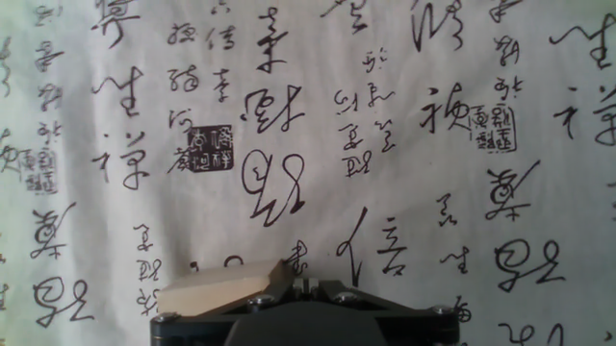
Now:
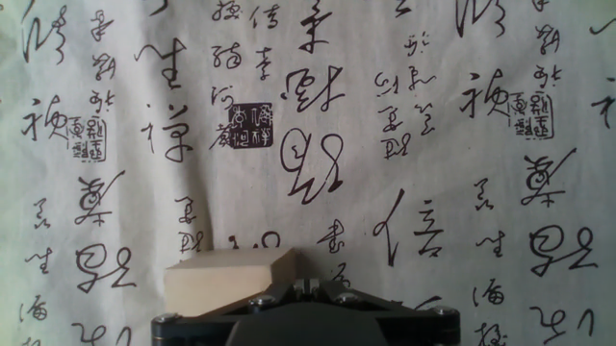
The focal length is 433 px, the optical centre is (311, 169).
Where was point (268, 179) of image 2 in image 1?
[229, 202]
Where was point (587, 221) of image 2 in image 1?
[553, 234]
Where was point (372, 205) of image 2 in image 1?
[336, 225]
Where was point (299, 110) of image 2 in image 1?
[259, 131]
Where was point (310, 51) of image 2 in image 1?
[268, 71]
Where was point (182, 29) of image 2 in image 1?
[139, 57]
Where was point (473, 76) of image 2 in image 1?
[431, 91]
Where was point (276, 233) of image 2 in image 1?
[239, 257]
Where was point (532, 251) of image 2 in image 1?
[498, 266]
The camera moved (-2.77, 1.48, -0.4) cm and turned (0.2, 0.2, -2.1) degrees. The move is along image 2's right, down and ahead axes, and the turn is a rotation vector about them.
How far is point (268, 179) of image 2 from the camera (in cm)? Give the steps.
Match in image 1: (229, 202)
Lens distortion: small
Without the rotation = (229, 202) rotated by (-0.2, -0.2, 2.1) degrees = (226, 200)
Disparity in x = 226 - 268 = -42 px
Pixels from centre = 226 - 311 = -85 px
Depth = (focal length · move right - pixels from centre · move ahead) / disparity = (433 · (-2.77) - (-85) · (-0.4)) / (-42) = (-1199.41 - 34) / (-42) = -1233.41 / (-42) = 29.4 cm
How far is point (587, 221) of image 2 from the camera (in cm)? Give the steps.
Match in image 1: (553, 234)
Lens distortion: small
Without the rotation = (553, 234) rotated by (-0.2, -0.2, 2.1) degrees = (549, 244)
Disparity in x = 549 - 587 = -38 px
Pixels from centre = 549 - 311 = 238 px
Depth = (focal length · move right - pixels from centre · move ahead) / disparity = (433 · (-2.77) - 238 · (-0.4)) / (-38) = (-1199.41 - (-95.2)) / (-38) = -1104.21 / (-38) = 29.1 cm
